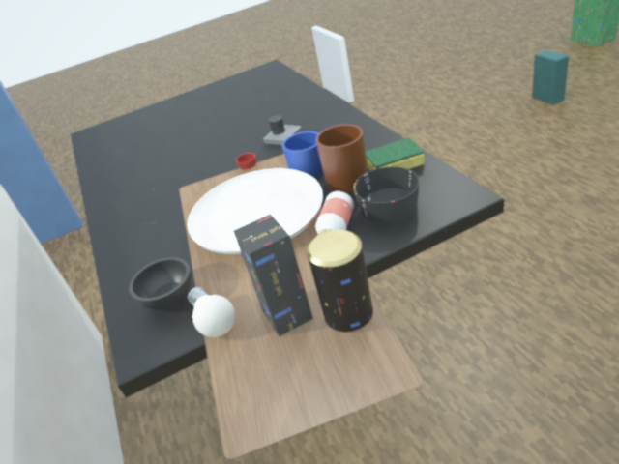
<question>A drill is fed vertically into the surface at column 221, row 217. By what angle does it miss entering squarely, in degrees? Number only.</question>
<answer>0</answer>
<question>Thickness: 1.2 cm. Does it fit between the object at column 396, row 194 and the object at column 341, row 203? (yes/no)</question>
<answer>no</answer>
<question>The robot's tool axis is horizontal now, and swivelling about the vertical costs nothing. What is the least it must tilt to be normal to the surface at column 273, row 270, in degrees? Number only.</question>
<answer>0</answer>
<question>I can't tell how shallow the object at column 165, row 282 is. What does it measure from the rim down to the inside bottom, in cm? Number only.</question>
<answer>3.4</answer>
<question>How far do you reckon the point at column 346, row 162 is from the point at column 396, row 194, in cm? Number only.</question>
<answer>9.9</answer>
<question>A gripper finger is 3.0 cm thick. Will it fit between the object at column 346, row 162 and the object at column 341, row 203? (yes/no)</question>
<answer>yes</answer>
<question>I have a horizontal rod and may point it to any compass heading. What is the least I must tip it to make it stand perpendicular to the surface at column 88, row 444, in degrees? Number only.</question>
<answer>0</answer>
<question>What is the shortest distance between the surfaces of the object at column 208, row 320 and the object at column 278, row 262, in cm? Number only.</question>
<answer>3.5</answer>
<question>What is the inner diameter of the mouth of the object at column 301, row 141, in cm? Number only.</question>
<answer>6.7</answer>
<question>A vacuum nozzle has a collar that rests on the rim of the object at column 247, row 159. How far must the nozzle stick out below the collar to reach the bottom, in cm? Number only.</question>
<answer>1.3</answer>
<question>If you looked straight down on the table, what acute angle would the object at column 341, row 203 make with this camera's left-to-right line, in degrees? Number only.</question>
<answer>74</answer>
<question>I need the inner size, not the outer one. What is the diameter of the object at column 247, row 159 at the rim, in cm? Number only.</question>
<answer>3.8</answer>
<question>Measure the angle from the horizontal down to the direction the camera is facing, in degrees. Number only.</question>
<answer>37</answer>
